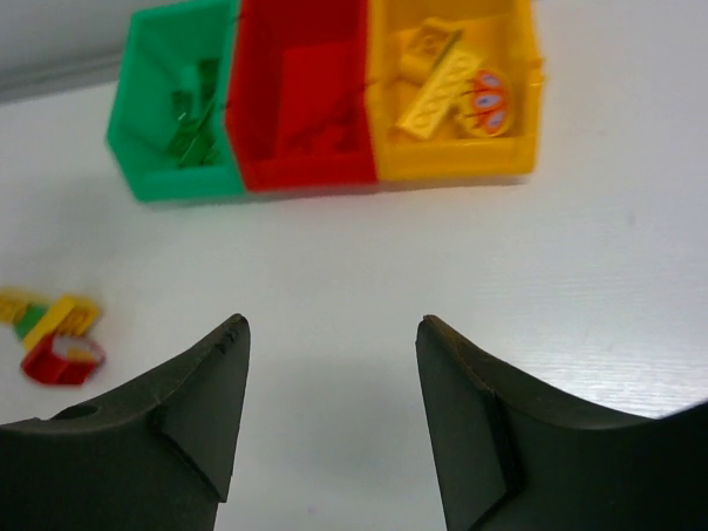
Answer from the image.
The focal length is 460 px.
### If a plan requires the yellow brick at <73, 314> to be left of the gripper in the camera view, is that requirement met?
yes

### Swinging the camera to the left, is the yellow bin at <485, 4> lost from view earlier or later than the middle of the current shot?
earlier

